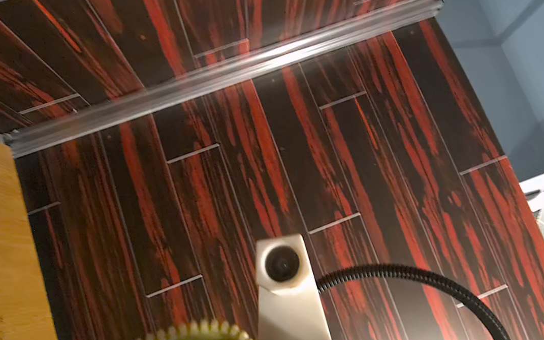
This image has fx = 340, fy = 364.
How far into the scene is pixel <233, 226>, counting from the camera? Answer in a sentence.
The distance between the lens and pixel <233, 226> is 673 mm.
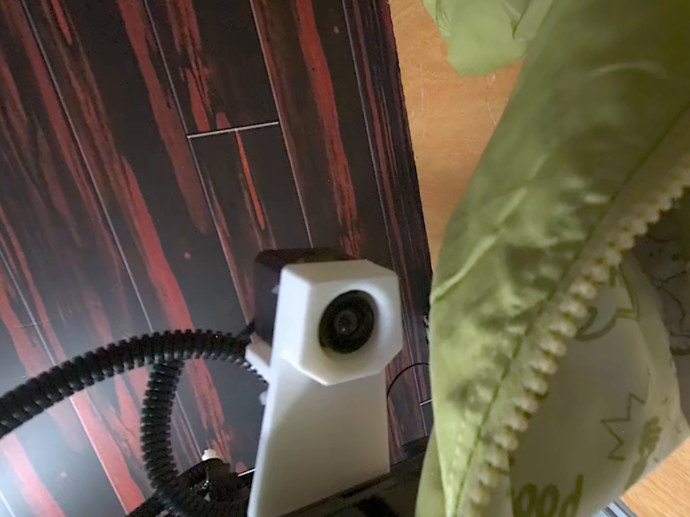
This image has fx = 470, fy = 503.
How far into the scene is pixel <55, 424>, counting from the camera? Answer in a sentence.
The distance between the lens and pixel <55, 424> is 697 mm.
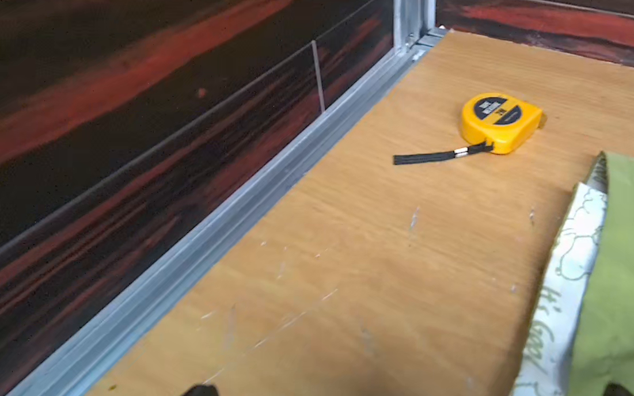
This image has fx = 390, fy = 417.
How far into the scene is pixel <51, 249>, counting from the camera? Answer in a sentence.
The distance between the lens and pixel <51, 249> is 280 mm.
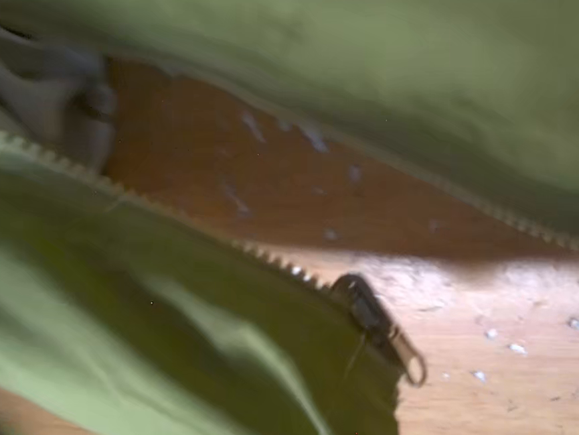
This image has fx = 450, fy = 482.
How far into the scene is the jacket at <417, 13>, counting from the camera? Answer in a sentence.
The distance between the lens and the jacket at <417, 13> is 109 mm.
